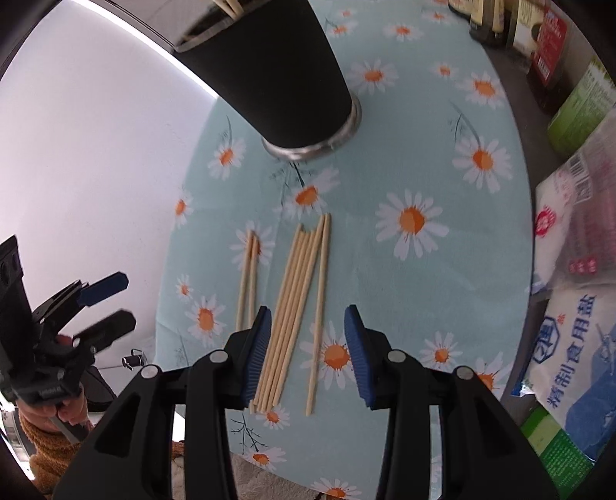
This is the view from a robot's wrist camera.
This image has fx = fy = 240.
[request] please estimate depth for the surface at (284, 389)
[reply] 20.5cm
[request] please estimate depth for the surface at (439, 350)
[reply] 16.0cm
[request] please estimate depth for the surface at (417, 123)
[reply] 18.8cm
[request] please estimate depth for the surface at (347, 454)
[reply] 17.1cm
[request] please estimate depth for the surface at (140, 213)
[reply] 113.5cm
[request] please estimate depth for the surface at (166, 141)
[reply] 116.3cm
